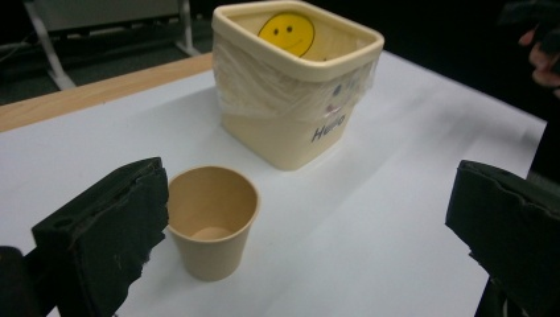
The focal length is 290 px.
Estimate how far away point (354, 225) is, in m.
0.316
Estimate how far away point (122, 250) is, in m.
0.068
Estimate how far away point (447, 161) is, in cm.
42.3
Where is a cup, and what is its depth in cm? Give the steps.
Pixel: (213, 202)
Edges: (213, 167), (213, 280)
Span in pixels = 280 - 167 = 113 px
True span: about 9.6 cm
Distance from the camera = focal length * true span / span in pixels = 290 * 9.6 / 113 = 24.6 cm
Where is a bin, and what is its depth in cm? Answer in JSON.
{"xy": [272, 93], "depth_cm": 29.7}
